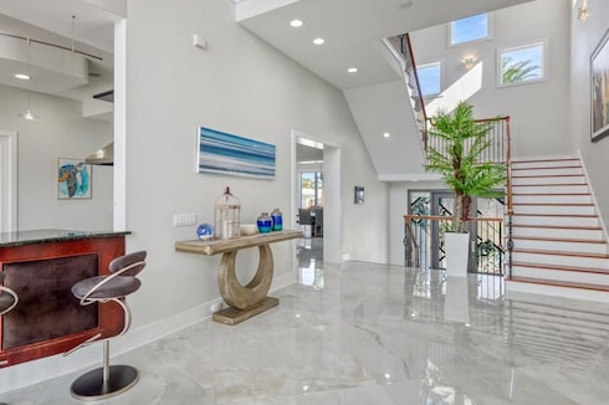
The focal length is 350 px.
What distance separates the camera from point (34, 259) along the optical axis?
7.89 feet

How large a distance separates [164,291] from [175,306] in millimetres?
227

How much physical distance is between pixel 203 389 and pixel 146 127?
2261 millimetres

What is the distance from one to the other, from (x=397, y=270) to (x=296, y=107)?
3.29 m

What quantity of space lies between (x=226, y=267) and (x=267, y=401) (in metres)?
1.60

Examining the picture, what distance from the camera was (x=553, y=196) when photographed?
6.42 metres

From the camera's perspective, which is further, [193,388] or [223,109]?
[223,109]

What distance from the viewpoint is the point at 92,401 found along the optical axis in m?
2.22

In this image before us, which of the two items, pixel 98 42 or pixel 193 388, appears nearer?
pixel 193 388

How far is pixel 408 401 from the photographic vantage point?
7.74 ft

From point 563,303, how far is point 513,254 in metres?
1.10

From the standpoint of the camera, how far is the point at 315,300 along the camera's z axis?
454cm

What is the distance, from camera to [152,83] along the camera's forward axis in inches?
125

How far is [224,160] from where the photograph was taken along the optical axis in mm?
4044

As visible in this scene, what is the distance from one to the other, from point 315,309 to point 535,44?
813 centimetres

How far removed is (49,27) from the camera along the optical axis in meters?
2.95

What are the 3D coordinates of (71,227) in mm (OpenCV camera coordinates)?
(-3987, 433, 5671)

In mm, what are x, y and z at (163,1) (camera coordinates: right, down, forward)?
(-1410, -1994, 3296)

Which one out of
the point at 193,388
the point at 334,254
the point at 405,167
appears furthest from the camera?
the point at 405,167

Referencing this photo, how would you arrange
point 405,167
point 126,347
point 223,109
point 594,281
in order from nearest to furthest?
point 126,347
point 223,109
point 594,281
point 405,167

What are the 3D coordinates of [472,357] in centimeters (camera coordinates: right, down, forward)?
(138, 128, 304)

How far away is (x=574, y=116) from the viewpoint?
750cm

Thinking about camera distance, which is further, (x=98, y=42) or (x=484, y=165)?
(x=484, y=165)
